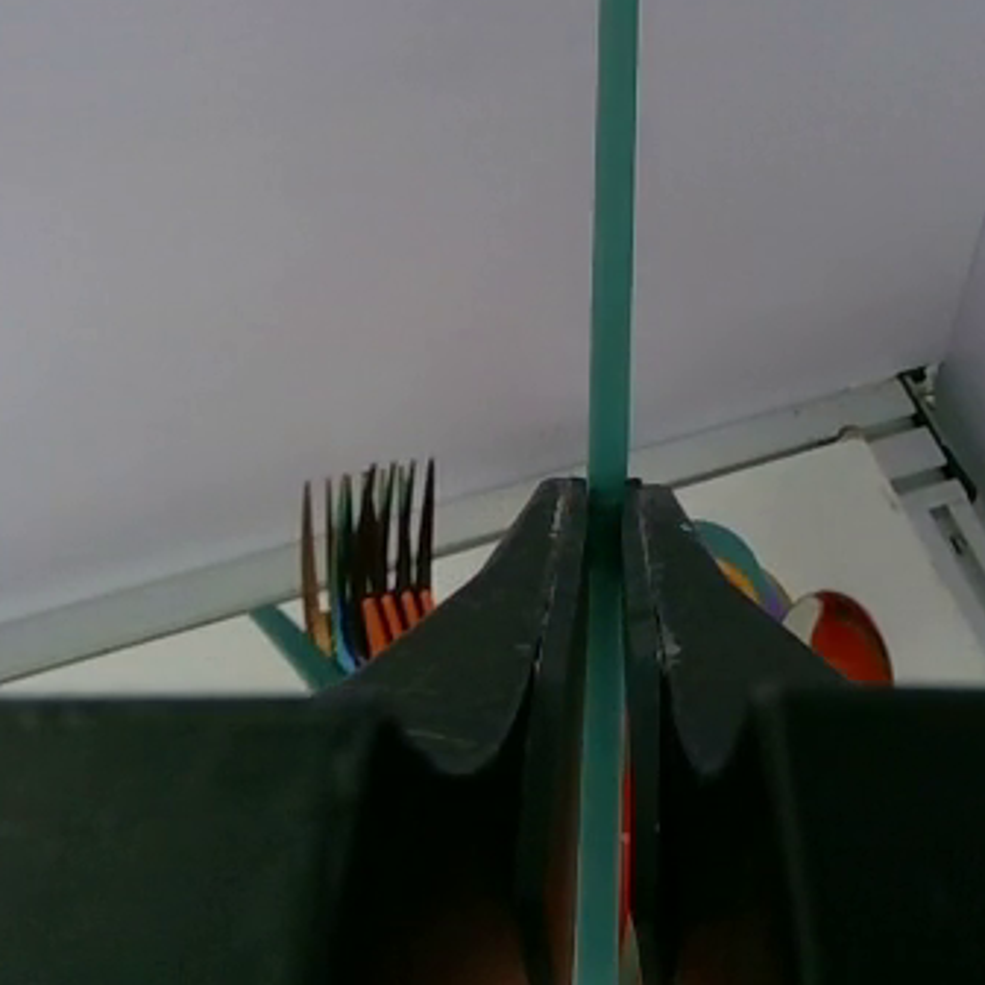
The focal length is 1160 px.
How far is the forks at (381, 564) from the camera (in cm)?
30.8
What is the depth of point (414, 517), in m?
0.322
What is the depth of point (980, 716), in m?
0.033
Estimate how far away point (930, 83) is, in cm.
40.7
